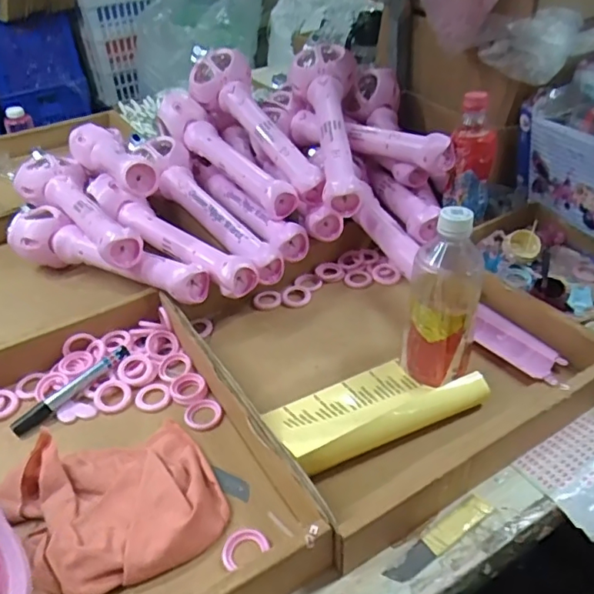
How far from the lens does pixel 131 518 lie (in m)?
0.444

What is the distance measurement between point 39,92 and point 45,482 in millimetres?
2031

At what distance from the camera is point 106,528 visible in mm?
440

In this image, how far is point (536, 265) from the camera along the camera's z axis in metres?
0.705

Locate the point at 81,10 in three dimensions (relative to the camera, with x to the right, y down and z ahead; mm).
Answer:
(-776, -1030, 1941)

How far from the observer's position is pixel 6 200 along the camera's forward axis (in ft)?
3.119

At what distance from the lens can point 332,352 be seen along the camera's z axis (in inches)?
24.07

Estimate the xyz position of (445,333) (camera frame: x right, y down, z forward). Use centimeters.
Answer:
(14.2, 3.5, 51.5)

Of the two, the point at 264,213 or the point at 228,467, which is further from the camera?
the point at 264,213

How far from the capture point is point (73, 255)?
2.353 ft

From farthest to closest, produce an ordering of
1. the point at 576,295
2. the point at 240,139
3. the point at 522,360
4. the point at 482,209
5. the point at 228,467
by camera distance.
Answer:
the point at 240,139, the point at 482,209, the point at 576,295, the point at 522,360, the point at 228,467

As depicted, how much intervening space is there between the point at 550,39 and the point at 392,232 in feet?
0.997

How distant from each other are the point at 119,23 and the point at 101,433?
1.859 meters

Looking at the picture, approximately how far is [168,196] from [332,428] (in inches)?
17.64

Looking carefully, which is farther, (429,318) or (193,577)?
(429,318)

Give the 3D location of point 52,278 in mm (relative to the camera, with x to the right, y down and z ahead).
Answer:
(-347, -27, 766)

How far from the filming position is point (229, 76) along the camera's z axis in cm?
79.9

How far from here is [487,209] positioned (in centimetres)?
74.3

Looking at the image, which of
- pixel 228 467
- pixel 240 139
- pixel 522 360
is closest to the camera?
pixel 228 467

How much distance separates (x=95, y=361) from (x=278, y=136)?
0.371 meters

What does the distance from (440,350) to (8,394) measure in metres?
0.457

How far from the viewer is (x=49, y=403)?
22.03 inches
